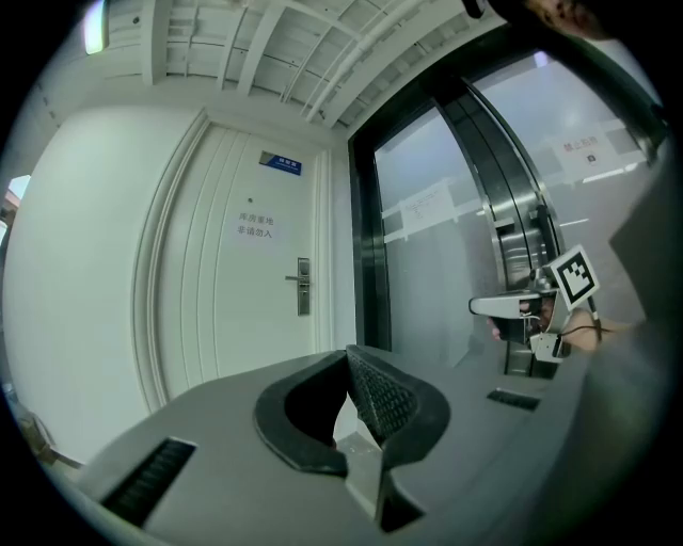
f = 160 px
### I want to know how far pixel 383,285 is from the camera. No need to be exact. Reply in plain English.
Depth: 108 centimetres.

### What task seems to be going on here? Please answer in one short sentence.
Someone seems to be using hand-held grippers near some doors, perhaps to open one.

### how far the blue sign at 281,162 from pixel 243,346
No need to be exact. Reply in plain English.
119 centimetres or so.

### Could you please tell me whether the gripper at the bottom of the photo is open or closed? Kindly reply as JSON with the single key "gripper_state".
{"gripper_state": "open"}

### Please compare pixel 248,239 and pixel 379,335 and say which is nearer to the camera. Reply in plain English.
Pixel 248,239 is closer to the camera.

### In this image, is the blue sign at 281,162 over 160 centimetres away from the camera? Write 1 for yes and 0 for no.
0

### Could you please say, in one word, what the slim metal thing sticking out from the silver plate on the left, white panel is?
Handle

